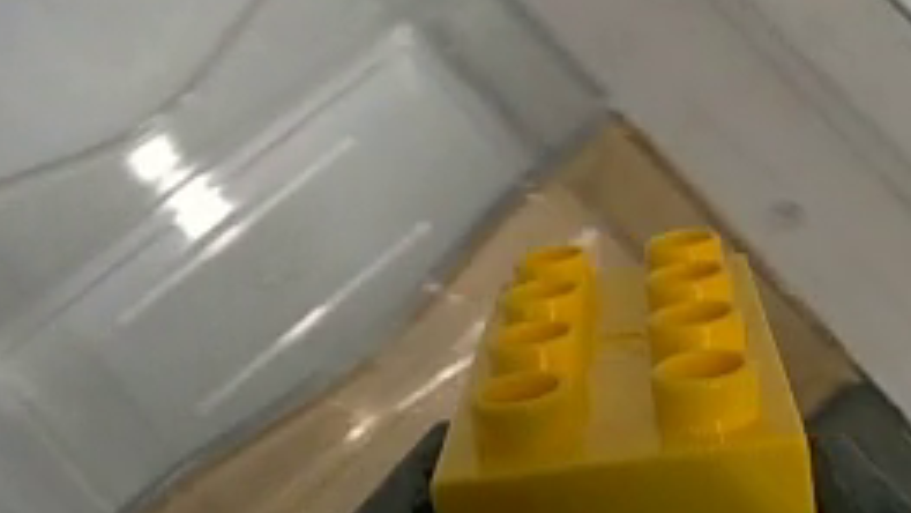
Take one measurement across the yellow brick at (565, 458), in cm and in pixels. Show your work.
Actual size ≈ 3.1 cm
Endpoints: (434, 476), (801, 427)
Size in the image = √((801 − 434)² + (476 − 427)²) = 370 px
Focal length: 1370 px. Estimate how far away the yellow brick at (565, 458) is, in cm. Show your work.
Distance from the camera = focal length × actual size ÷ size in the image = 1370 × 3.1 ÷ 370 = 11.5 cm
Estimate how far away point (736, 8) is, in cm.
40.2
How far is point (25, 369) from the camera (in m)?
0.346
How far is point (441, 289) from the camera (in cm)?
31.7
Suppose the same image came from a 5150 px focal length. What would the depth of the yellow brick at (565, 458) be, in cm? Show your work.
Distance from the camera = focal length × actual size ÷ size in the image = 5150 × 3.1 ÷ 370 = 43.1 cm
